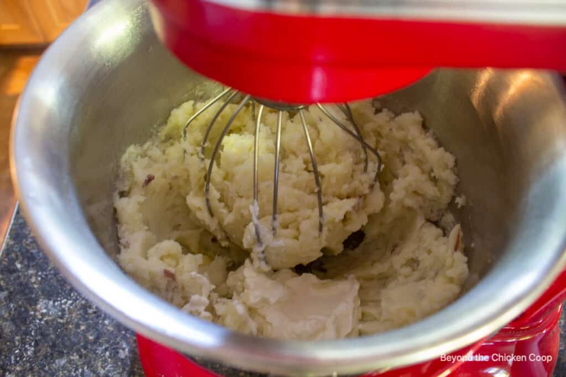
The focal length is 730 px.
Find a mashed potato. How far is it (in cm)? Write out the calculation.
Pixel: (298, 251)
Opposite edges: (117, 211), (460, 237)
Apparent size = sqrt((460 - 117)^2 + (237 - 211)^2) = 344 px
Real size ≈ 18.5 cm
Distance = focal length * real size / apparent size = 730 * 18.5 / 344 = 39.3 cm
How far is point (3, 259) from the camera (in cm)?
46.2
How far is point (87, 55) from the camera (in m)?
0.344
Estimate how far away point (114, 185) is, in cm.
38.0
